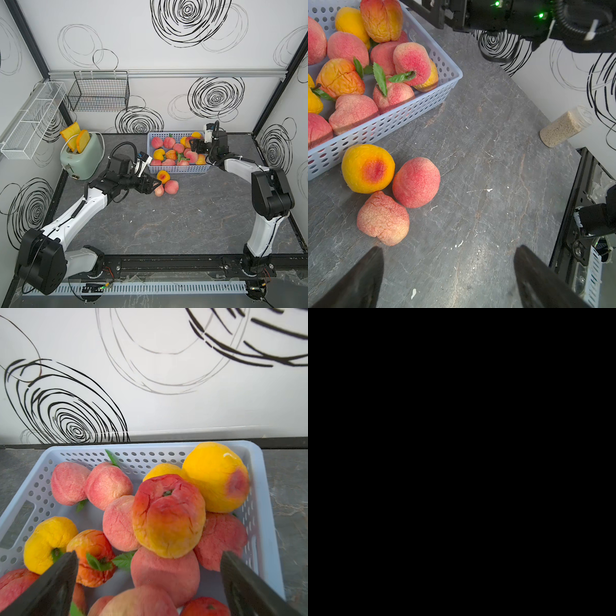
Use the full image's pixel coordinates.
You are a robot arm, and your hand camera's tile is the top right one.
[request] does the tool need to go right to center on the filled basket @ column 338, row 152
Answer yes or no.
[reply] no
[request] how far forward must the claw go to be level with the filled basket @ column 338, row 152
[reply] Approx. 0.156 m.
